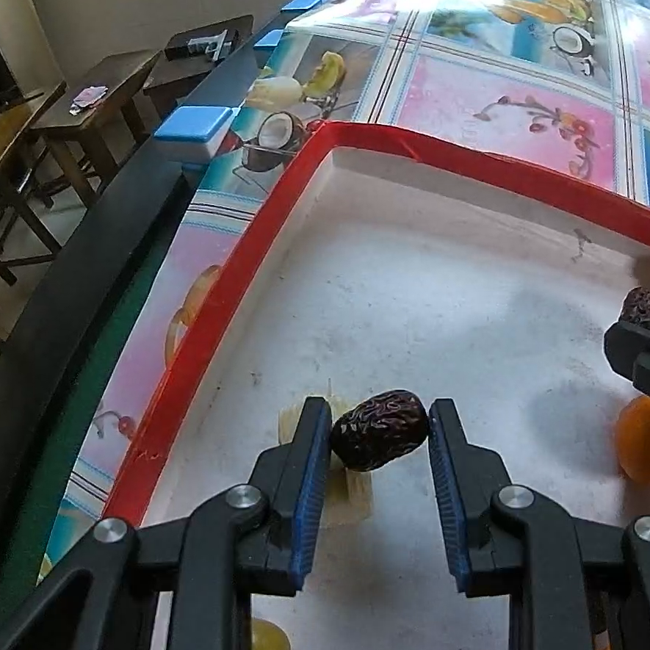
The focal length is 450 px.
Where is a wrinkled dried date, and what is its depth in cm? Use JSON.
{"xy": [382, 428], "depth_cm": 10.9}
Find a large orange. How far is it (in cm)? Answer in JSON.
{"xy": [639, 428], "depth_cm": 12.5}
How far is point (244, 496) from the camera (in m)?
0.076
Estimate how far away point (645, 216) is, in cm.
16.9
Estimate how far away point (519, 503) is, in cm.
7.4
